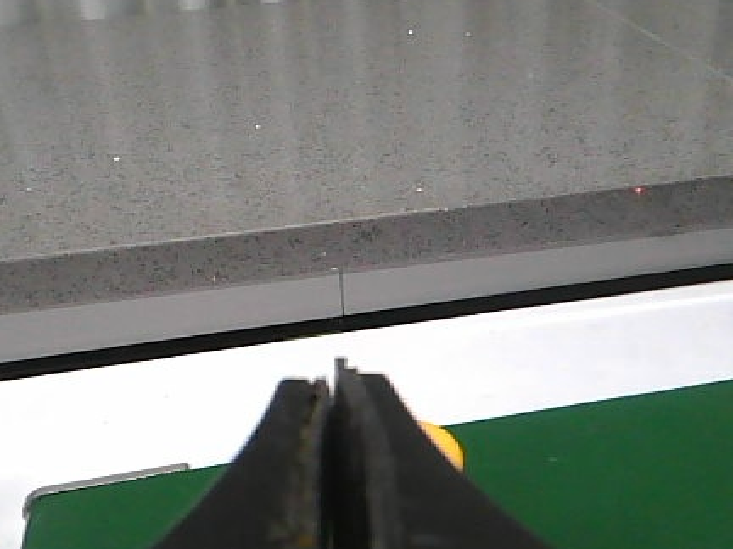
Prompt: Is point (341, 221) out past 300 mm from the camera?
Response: yes

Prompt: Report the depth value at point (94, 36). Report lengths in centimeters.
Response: 100.9 cm

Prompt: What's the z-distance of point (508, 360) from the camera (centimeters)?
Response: 58.6 cm

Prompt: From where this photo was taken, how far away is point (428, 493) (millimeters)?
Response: 85 mm

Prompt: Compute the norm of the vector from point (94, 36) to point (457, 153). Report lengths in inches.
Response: 22.7 in

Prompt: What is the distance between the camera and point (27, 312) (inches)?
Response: 22.5 in

